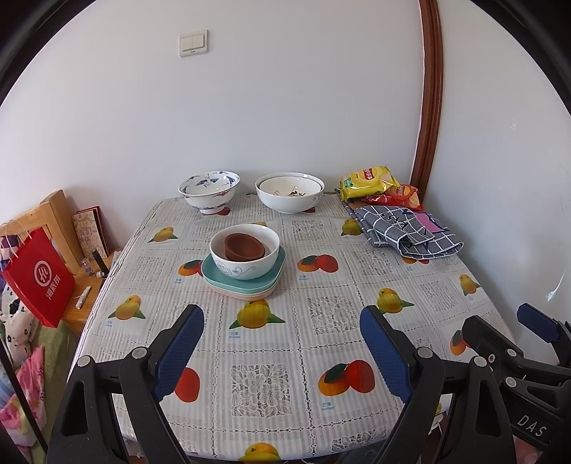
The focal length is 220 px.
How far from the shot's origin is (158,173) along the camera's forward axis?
63.4 centimetres

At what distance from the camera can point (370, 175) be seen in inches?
24.08

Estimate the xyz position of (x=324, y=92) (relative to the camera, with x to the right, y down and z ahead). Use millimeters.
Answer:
(133, -485, 549)

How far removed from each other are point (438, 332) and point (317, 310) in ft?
0.765

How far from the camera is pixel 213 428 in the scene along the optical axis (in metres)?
0.198

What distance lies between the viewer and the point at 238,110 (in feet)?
1.840

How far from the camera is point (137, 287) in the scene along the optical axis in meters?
0.373

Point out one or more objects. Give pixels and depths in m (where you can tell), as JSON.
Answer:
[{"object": "table", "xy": [321, 357], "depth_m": 0.287}, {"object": "folded checked cloth", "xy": [407, 228]}, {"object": "large white bowl", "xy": [290, 193]}, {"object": "blue-patterned bowl", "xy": [208, 191]}, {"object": "red paper bag", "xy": [39, 282]}]

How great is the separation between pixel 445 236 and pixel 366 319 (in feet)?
1.748

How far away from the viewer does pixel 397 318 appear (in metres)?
0.332

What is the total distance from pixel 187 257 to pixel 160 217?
239 millimetres

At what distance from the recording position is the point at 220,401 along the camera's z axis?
0.752 ft

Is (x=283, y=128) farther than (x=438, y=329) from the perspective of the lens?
Yes

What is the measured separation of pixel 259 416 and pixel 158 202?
728 millimetres

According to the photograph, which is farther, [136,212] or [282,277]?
[136,212]

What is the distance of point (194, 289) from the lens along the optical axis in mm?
385

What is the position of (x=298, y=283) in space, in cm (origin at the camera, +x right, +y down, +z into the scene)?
(3.0, 6.4, 40.3)

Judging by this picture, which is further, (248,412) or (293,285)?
(293,285)
